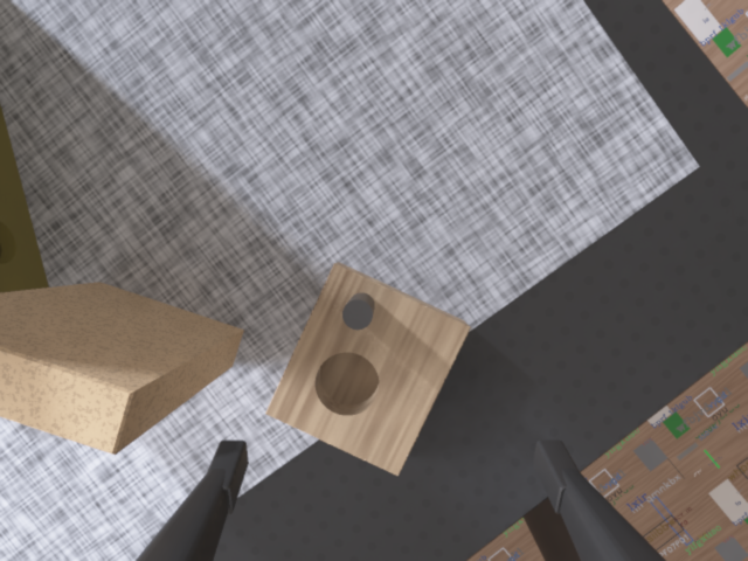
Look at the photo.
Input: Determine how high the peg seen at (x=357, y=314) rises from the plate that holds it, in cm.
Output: 3.1 cm
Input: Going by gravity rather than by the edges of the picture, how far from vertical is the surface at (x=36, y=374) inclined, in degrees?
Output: 90 degrees
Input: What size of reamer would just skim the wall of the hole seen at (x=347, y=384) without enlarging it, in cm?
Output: 3.1 cm
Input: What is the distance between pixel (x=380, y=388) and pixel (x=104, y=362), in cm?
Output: 11.9 cm
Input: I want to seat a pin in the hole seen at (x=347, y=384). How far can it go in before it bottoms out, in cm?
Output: 1.6 cm
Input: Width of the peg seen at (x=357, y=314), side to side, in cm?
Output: 1.3 cm
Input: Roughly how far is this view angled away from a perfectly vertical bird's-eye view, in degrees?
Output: 4 degrees
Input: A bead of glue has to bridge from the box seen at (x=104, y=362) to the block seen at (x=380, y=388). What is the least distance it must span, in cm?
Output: 2.8 cm
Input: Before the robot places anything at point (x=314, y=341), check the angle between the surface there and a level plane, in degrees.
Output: 0 degrees
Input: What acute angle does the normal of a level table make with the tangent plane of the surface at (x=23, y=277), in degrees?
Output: 0 degrees
